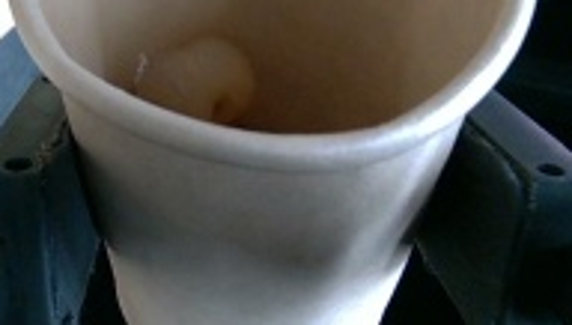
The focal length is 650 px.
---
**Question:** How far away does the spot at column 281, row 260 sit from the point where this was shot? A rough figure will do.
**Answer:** 0.07 metres.

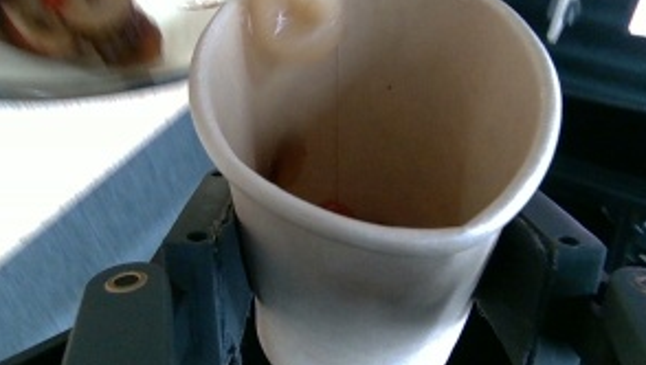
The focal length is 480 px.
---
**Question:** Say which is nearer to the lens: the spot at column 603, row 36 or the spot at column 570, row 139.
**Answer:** The spot at column 570, row 139.

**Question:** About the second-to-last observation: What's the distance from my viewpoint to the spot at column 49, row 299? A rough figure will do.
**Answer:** 0.08 metres.

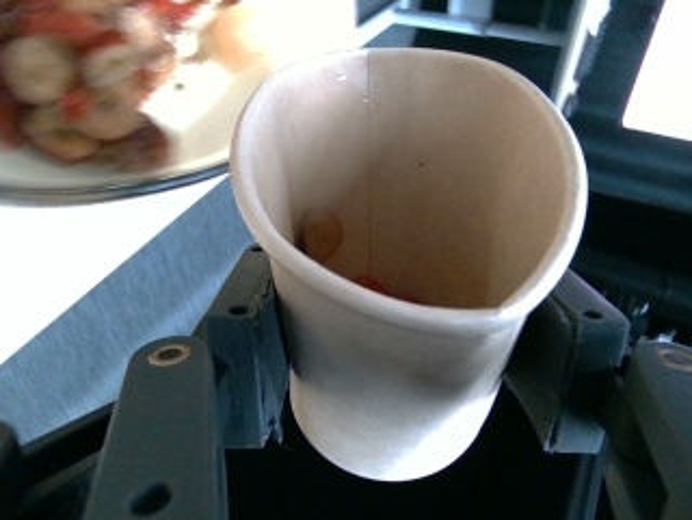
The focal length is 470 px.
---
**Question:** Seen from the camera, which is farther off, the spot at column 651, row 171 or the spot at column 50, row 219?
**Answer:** The spot at column 651, row 171.

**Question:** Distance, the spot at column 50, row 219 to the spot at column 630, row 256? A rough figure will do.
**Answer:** 1.26 metres.

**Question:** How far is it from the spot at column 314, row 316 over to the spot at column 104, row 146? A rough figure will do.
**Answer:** 0.09 metres.

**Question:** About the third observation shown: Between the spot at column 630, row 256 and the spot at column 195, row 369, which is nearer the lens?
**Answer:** The spot at column 195, row 369.

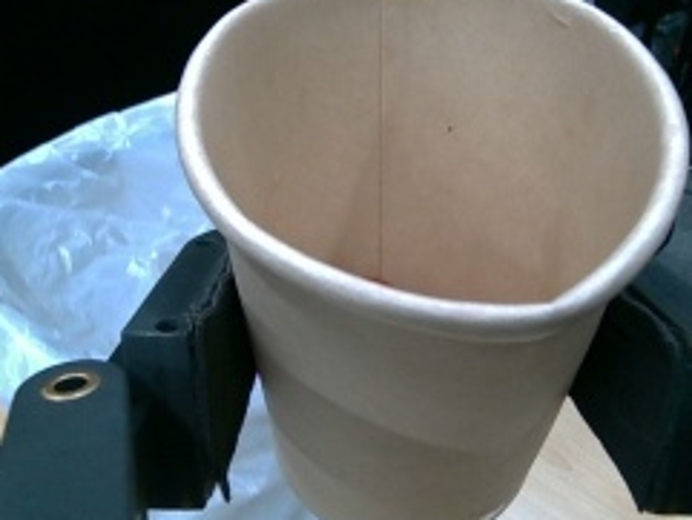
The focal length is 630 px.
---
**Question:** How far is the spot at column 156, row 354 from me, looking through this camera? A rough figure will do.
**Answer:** 0.07 metres.

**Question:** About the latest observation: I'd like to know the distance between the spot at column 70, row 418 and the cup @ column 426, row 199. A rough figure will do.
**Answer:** 0.08 metres.

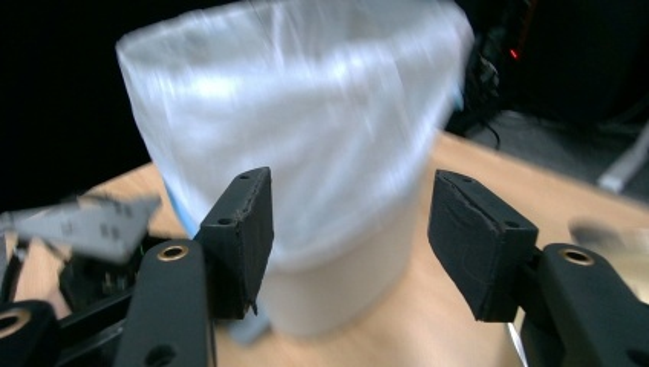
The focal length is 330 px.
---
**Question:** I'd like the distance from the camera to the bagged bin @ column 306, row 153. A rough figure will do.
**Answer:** 0.16 metres.

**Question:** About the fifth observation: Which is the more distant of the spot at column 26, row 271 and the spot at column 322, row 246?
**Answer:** The spot at column 26, row 271.

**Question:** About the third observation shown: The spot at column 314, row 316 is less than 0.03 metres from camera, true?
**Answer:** Nope.

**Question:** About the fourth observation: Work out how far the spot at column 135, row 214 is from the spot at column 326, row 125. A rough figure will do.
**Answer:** 0.19 metres.

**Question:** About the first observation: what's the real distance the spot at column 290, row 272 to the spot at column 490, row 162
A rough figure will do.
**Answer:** 0.03 metres.

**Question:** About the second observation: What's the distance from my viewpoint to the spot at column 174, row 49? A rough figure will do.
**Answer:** 0.14 metres.

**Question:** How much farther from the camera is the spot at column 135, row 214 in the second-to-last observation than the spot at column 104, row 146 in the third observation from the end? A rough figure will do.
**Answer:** 0.15 metres.

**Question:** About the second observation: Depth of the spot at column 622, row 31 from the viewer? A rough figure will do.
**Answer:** 1.74 metres.

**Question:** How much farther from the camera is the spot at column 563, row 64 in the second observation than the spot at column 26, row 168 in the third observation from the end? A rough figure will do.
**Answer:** 1.80 metres.

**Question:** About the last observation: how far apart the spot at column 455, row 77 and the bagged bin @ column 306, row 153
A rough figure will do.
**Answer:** 0.10 metres.

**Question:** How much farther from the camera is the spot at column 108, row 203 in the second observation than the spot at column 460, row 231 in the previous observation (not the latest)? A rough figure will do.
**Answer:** 0.98 metres.

